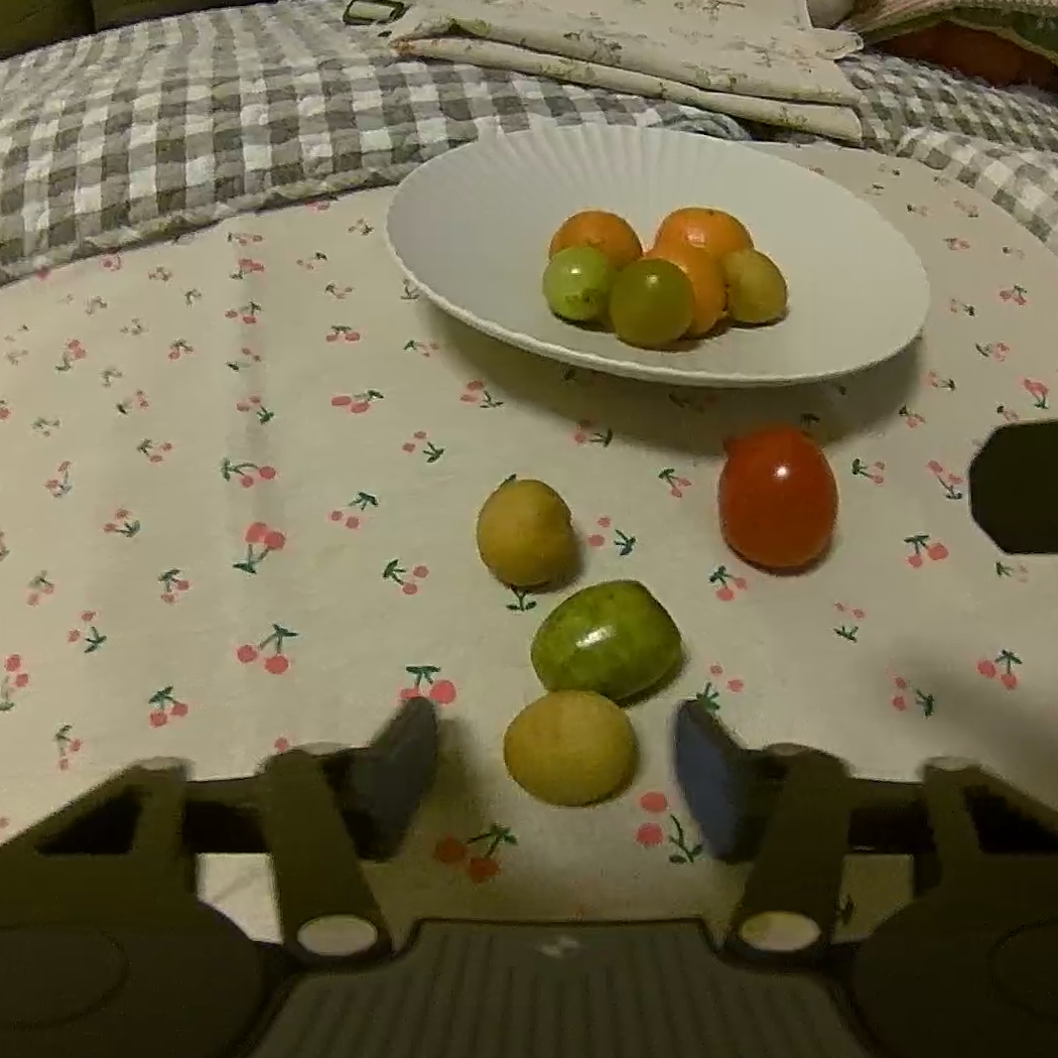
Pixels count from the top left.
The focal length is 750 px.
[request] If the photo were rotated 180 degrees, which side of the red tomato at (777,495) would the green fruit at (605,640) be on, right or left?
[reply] Right.
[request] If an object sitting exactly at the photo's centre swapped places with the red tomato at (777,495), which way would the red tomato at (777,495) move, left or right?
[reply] Left.
